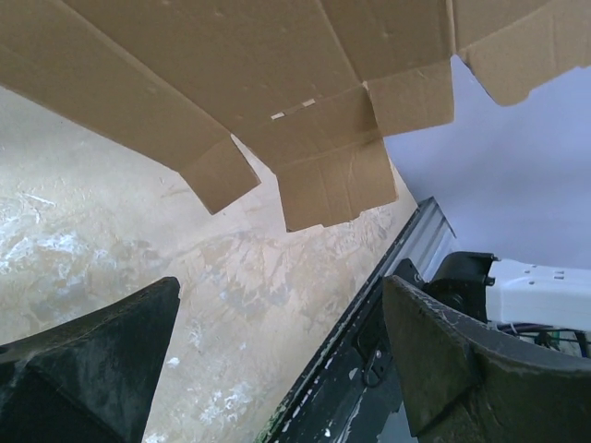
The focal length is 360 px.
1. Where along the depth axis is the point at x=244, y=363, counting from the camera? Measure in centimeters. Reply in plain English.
Along the camera's viewing axis, the point at x=244, y=363 is 35.1 cm out.
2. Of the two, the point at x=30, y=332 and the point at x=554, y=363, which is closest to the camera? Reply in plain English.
Weighing the point at x=30, y=332 against the point at x=554, y=363 for camera distance, the nearer is the point at x=554, y=363.
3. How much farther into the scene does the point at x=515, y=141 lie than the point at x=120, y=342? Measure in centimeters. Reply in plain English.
How much farther the point at x=515, y=141 is than the point at x=120, y=342 from the camera: 50.4 cm.
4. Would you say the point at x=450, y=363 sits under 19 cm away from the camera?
yes
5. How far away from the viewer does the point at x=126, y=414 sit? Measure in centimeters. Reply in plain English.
In camera coordinates, the point at x=126, y=414 has a depth of 10.3 cm.
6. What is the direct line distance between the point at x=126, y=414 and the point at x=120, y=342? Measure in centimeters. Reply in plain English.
The real-world distance between the point at x=126, y=414 and the point at x=120, y=342 is approximately 2.3 cm.
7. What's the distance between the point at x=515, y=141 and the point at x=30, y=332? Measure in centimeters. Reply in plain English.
The Euclidean distance from the point at x=515, y=141 to the point at x=30, y=332 measures 69.2 cm.
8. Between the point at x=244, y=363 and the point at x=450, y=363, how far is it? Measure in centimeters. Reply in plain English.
The 3D distance between the point at x=450, y=363 and the point at x=244, y=363 comes to 29.9 cm.
